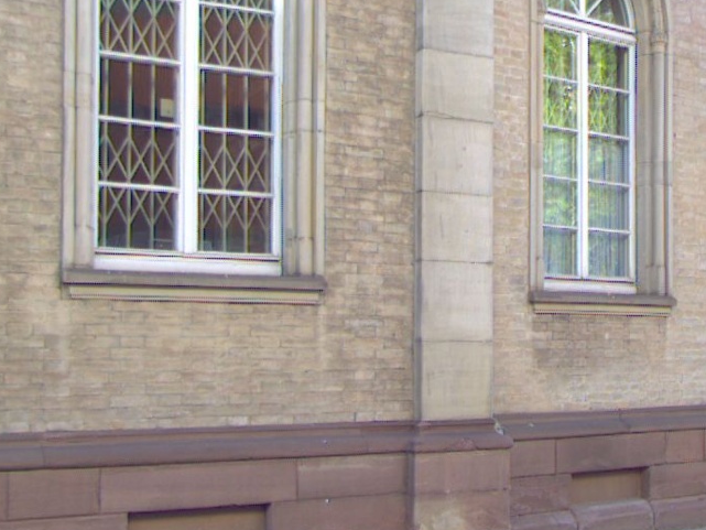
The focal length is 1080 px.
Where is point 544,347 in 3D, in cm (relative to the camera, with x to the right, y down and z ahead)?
(142, 58, 788)

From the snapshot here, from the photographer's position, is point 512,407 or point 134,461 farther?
point 512,407

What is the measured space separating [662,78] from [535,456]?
128 inches

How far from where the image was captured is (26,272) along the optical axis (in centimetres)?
599

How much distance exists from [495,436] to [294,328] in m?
1.50

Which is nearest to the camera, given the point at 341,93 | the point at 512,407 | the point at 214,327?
the point at 214,327

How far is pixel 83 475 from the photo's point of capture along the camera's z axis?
5994mm

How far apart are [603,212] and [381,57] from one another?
9.15 ft

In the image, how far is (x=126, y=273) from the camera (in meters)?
6.16

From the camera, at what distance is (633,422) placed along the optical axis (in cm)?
826

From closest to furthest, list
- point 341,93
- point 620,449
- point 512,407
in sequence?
point 341,93
point 512,407
point 620,449

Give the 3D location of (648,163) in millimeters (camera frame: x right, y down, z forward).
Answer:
(2379, -779, 8636)

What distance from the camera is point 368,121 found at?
22.6 feet

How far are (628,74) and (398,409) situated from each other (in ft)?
12.0

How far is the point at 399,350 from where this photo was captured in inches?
272

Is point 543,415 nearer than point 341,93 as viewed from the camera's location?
No

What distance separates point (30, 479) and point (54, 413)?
361mm

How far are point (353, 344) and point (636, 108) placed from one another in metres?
3.43

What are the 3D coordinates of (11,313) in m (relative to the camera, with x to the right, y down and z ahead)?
(-1.82, 0.26, 5.96)

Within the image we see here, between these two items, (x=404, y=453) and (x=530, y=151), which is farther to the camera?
(x=530, y=151)

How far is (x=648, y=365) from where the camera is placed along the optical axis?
27.8 ft

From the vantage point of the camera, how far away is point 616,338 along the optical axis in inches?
328

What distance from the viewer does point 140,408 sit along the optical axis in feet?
20.4
